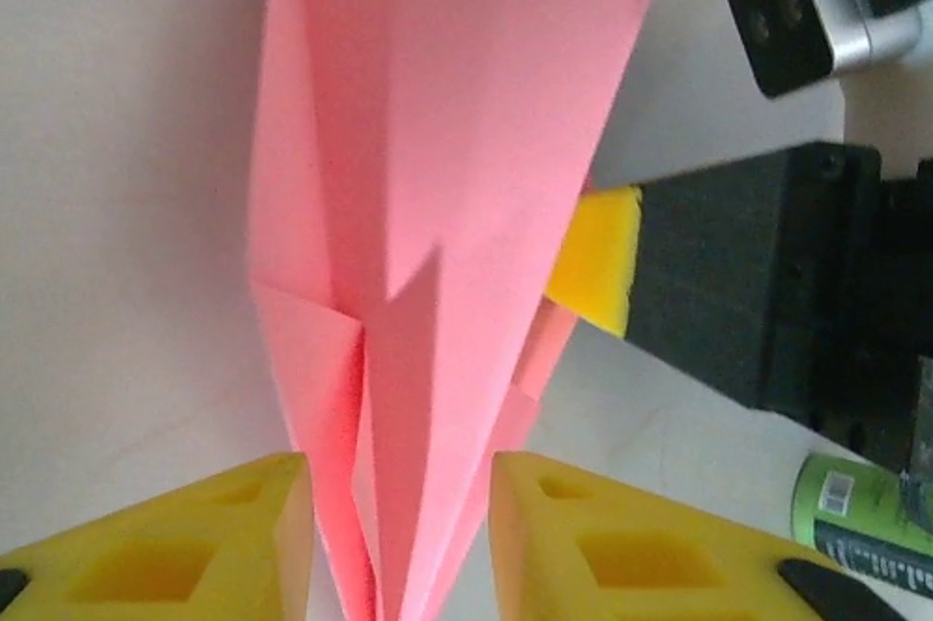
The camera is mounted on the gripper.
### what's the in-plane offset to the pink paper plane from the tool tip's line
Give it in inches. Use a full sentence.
Depth aside, aligning with the pink paper plane needs a move of 0.2 in right and 1.5 in up.

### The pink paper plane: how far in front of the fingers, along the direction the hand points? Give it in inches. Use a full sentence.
In the gripper's forward direction, the gap from the tips to the pink paper plane measures 2.5 in.

